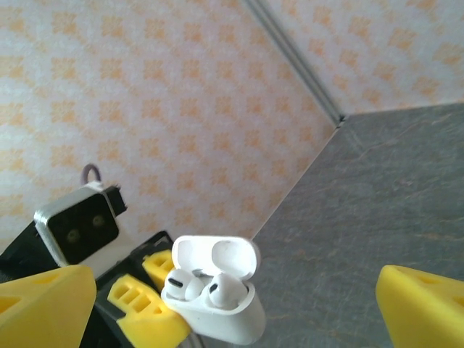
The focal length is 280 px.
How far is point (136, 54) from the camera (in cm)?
66.7
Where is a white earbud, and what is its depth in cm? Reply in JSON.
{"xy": [183, 286], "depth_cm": 15.1}
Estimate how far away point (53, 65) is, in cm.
60.3
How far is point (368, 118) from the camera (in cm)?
76.5
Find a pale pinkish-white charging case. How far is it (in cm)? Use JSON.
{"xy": [210, 255], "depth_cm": 15.5}
